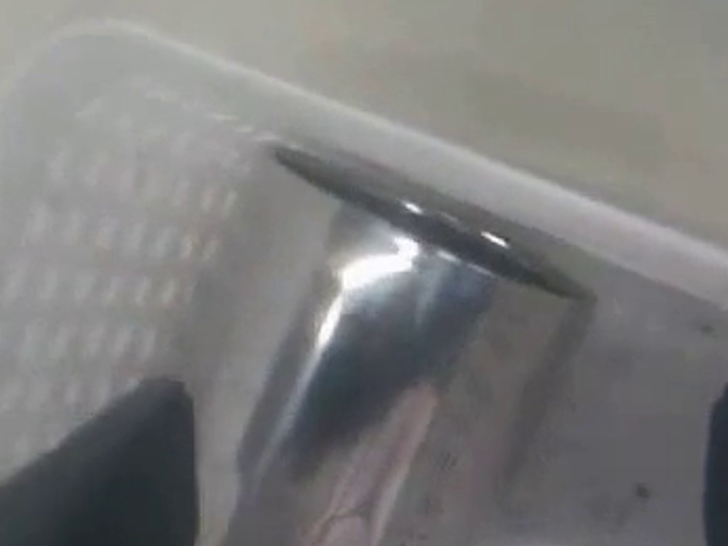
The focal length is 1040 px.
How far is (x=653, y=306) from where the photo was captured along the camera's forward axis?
21.5cm

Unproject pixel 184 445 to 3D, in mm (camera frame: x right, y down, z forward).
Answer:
(-19, 18, 115)

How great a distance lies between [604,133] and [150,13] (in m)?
0.124

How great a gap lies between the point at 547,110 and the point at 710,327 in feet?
0.193

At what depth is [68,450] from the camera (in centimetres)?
10.1

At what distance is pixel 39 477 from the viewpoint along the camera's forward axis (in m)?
0.096

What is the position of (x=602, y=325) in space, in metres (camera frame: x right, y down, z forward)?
(0.051, 0.011, 0.219)

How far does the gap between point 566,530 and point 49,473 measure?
14.8 cm

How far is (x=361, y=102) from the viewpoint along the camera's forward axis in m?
0.246

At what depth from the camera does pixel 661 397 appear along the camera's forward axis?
214mm

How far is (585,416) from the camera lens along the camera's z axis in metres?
0.220

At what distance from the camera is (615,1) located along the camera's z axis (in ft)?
0.723

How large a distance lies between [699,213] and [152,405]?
0.138 meters

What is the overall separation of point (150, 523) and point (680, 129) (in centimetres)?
14.9

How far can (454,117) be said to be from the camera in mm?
235

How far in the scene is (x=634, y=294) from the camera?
21.6 centimetres

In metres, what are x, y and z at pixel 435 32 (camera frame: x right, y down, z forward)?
(0.017, -0.056, 0.238)
